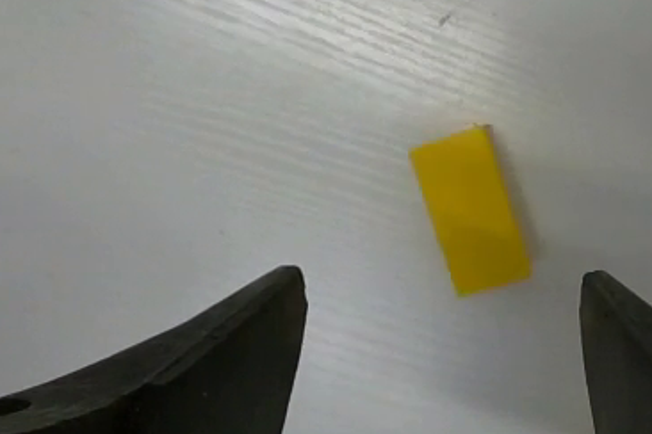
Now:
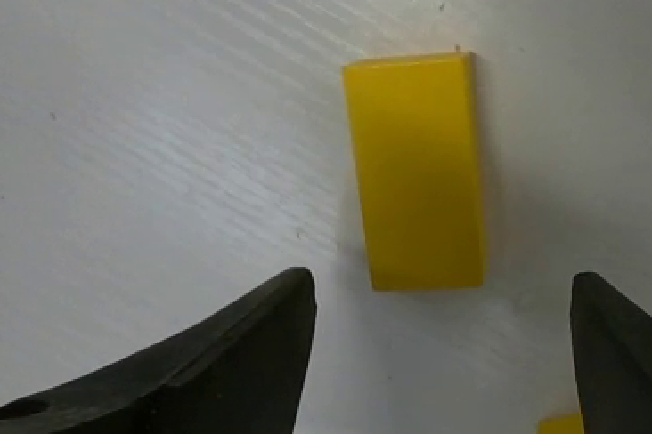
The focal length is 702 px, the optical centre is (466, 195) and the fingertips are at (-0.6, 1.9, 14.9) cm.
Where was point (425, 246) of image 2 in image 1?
[485, 256]
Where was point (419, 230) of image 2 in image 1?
[479, 246]
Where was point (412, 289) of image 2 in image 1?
[482, 289]
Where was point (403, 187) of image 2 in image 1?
[463, 220]
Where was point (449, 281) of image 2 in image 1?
[507, 279]
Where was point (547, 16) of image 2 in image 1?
[531, 90]
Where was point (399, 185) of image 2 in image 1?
[460, 219]
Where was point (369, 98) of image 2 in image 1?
[429, 167]
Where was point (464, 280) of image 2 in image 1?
[517, 275]
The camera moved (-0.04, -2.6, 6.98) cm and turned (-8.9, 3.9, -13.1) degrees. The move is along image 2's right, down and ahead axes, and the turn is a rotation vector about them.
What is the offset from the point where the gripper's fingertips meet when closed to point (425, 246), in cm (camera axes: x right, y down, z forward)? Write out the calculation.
Same point in image 1: (485, 256)
Lens distortion: small
Without the rotation = (485, 256) rotated by (8.9, -3.9, 13.1) degrees = (436, 145)
Parallax in y = 145 - 246 = -101 px
Pixels from centre = 145 - 195 = -50 px
Depth = (focal length × move down - pixels from centre × move ahead) / parallax = (702 × (-2.6) - (-50) × 6.98) / (-101) = (-1825.2 - (-349)) / (-101) = -1476.2 / (-101) = 14.6 cm
Right of the camera = (x - centre x) × depth / focal length = (425 - 466) × 14.6 / 702 = -0.9 cm
Down from the camera = (y - centre y) × depth / focal length = (246 - 195) × 14.6 / 702 = 1.1 cm
Offset = (right, down, depth) - fingertips = (-0.9, 1.1, 14.6) - (-0.6, 1.9, 14.9) = (-0.3, -0.8, -0.3) cm
Is that point where the fingertips would close? maybe
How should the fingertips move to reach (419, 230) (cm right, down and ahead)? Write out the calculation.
Same point in image 1: (479, 246)
Lens distortion: small
Without the rotation = (479, 246) rotated by (8.9, -3.9, 13.1) degrees = (432, 134)
Parallax in y = 134 - 230 = -96 px
Pixels from centre = 134 - 195 = -61 px
Depth = (focal length × move down - pixels from centre × move ahead) / parallax = (702 × (-2.6) - (-61) × 6.98) / (-96) = (-1825.2 - (-425.78)) / (-96) = -1399.42 / (-96) = 14.6 cm
Right of the camera = (x - centre x) × depth / focal length = (419 - 466) × 14.6 / 702 = -1.0 cm
Down from the camera = (y - centre y) × depth / focal length = (230 - 195) × 14.6 / 702 = 0.7 cm
Offset = (right, down, depth) - fingertips = (-1.0, 0.7, 14.6) - (-0.6, 1.9, 14.9) = (-0.4, -1.2, -0.3) cm
Is that point where the fingertips would close? maybe
